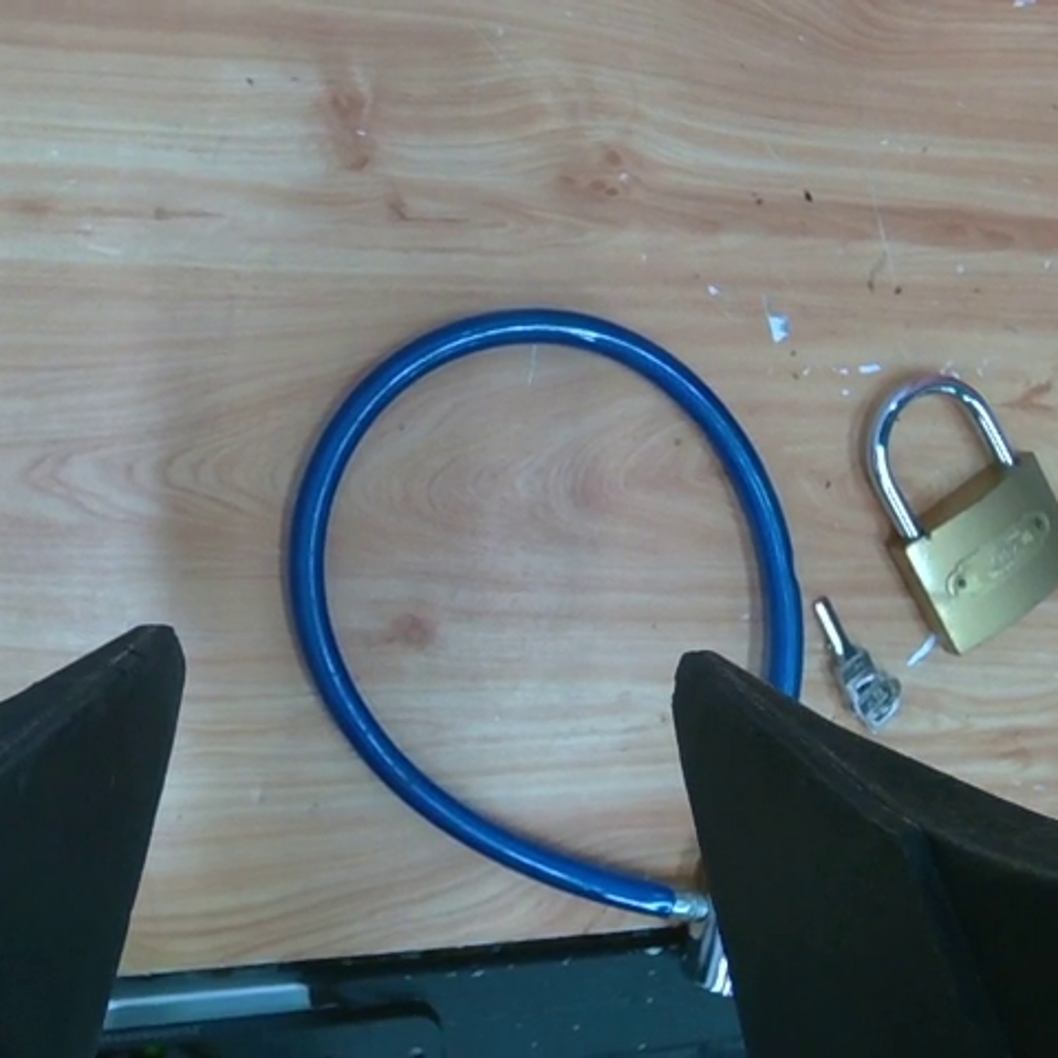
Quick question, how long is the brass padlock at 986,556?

0.10 m.

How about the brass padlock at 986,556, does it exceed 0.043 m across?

Yes.

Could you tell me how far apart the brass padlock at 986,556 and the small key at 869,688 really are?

0.07 m.

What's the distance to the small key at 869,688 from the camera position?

0.36 m.

